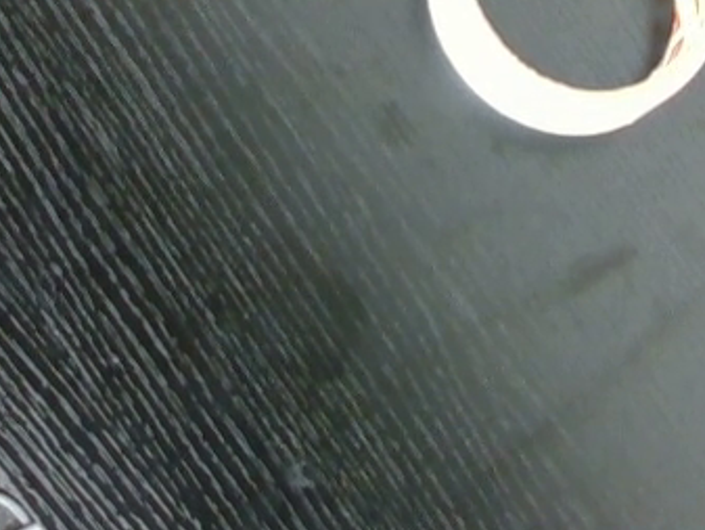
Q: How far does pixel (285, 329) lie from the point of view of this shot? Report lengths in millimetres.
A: Looking through the camera, pixel (285, 329) is about 395 millimeters away.
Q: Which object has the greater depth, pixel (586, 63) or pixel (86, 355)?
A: Out of pixel (586, 63) and pixel (86, 355), the one further from the camera is pixel (586, 63).
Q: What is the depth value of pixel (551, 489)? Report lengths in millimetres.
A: The estimated depth of pixel (551, 489) from the camera is 407 millimeters.
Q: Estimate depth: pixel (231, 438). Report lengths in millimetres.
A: Pixel (231, 438) lies at roughly 384 millimeters from the camera.
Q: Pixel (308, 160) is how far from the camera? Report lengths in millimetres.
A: Pixel (308, 160) has a depth from the camera of 407 millimeters.
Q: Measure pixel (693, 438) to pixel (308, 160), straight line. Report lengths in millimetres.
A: Between pixel (693, 438) and pixel (308, 160), the distance is 159 millimeters.
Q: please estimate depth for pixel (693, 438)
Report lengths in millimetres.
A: From the viewpoint of this photo, pixel (693, 438) is 422 millimeters away.
